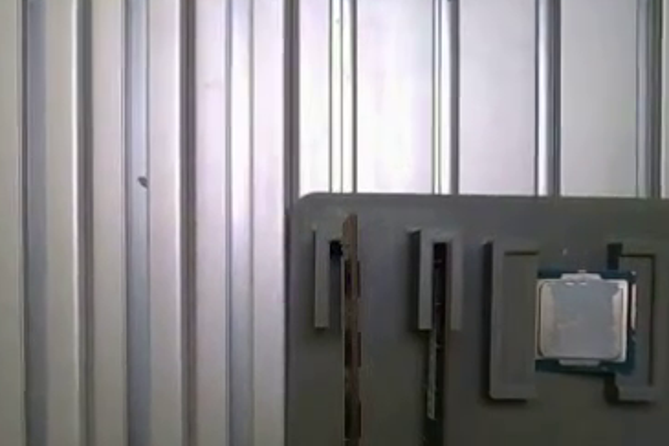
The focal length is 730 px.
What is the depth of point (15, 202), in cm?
27.7
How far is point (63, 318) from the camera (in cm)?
27.8
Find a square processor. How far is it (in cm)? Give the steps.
Pixel: (585, 311)
Opposite edges: (583, 371), (586, 272)
Size in the image = √((586 − 583)² + (371 − 272)²) = 99 px
True size ≈ 3.6 cm
Depth = focal length × true size / size in the image = 730 × 3.6 / 99 = 26.5 cm
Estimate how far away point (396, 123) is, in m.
0.276
